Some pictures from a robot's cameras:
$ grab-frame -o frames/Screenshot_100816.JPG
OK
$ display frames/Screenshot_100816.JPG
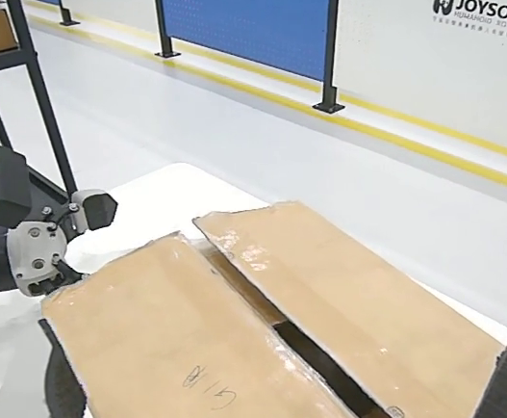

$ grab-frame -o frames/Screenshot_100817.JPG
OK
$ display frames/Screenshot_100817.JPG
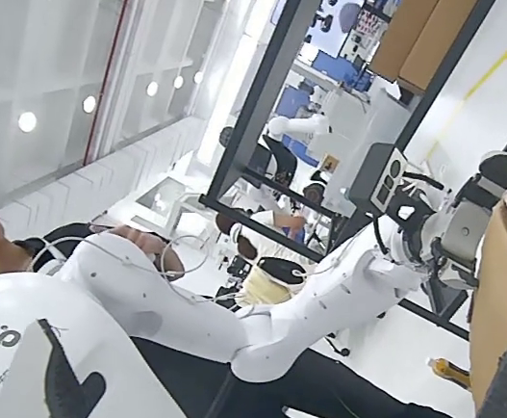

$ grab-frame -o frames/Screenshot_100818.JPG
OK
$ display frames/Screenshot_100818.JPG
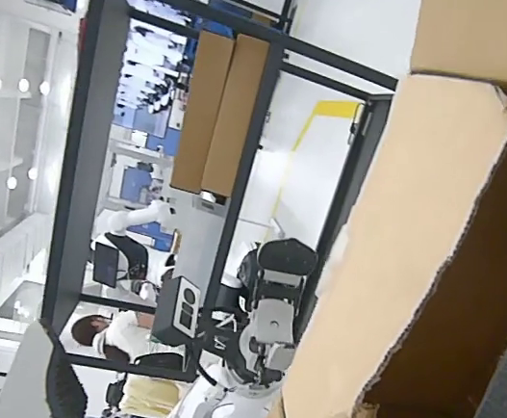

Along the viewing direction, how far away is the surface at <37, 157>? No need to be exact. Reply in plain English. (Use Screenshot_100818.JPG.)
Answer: The depth is 603 centimetres.
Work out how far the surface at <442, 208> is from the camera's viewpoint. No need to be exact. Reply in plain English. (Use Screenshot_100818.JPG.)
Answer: The surface at <442, 208> sits about 18 centimetres away.
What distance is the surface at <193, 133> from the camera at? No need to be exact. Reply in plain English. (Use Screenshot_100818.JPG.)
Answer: It's 96 centimetres away.
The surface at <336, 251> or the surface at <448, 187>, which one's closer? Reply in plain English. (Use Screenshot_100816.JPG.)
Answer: Closer: the surface at <336, 251>
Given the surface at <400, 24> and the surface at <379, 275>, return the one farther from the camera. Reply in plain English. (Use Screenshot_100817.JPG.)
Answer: The surface at <400, 24> is further away.
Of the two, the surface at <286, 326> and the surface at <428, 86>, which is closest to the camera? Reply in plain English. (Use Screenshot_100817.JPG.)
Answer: The surface at <286, 326>.
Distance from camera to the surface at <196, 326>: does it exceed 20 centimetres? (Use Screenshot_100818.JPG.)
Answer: Yes.
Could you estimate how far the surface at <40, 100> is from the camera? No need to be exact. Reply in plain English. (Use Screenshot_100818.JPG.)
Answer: I'd estimate 585 centimetres.
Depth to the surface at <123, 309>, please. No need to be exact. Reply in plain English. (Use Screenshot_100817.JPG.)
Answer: 66 centimetres.
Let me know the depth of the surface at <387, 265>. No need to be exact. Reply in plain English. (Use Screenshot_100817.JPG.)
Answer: That's 59 centimetres.
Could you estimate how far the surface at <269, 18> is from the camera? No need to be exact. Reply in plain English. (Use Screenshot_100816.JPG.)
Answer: 276 centimetres, roughly.
